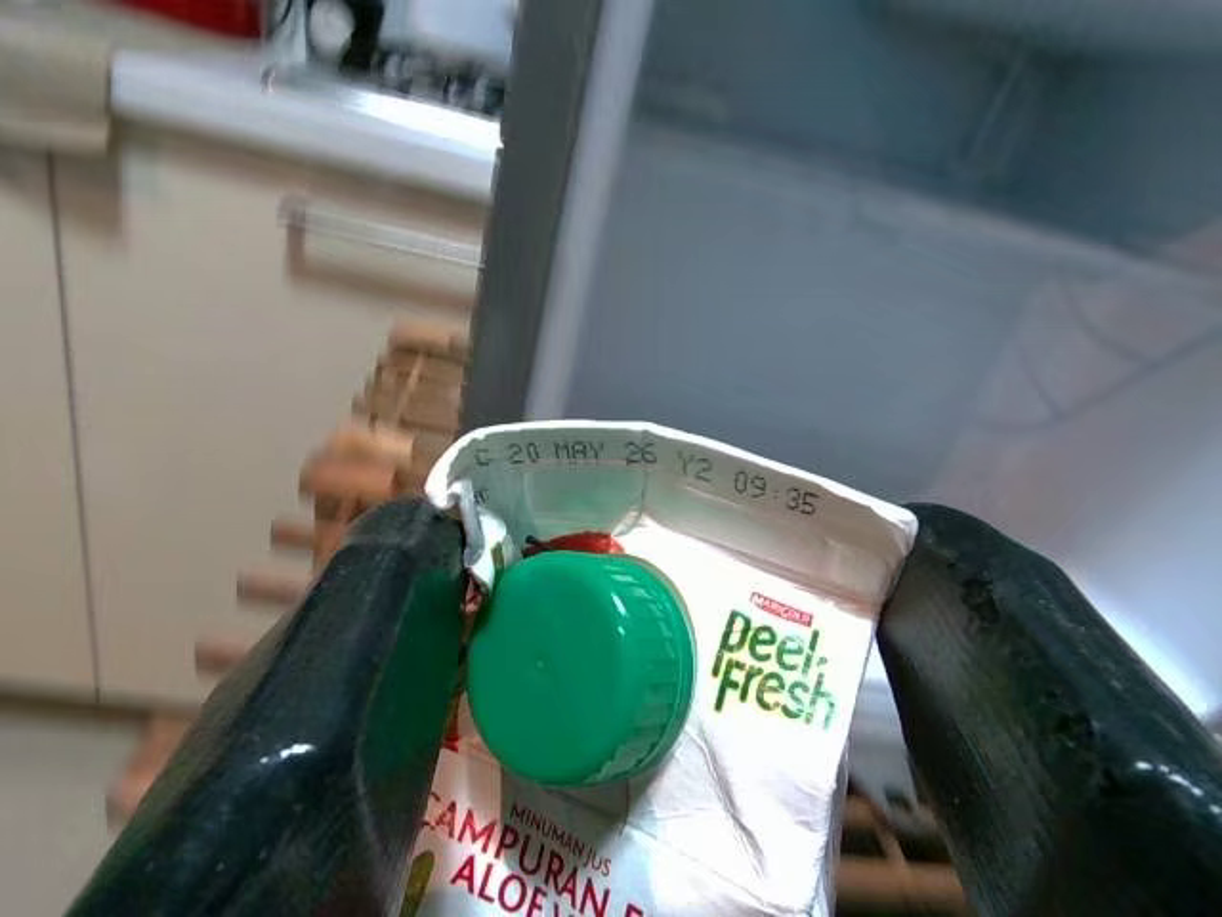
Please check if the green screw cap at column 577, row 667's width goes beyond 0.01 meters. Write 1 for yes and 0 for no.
1
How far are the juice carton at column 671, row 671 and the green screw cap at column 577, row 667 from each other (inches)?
~0.4 inches.
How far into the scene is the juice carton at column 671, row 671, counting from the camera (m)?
~0.085 meters.
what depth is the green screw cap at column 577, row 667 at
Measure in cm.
~8.3 centimeters.
